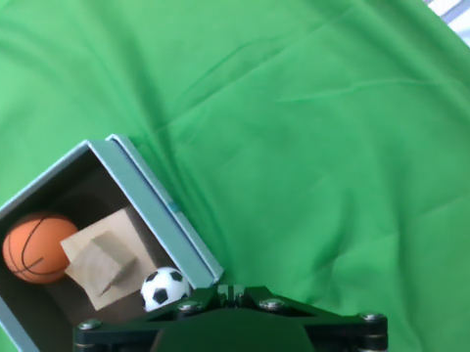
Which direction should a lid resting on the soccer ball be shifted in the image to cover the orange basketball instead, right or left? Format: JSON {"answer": "left"}
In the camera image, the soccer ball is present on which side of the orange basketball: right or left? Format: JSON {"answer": "right"}
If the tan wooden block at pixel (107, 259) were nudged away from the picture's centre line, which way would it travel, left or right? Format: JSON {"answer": "left"}
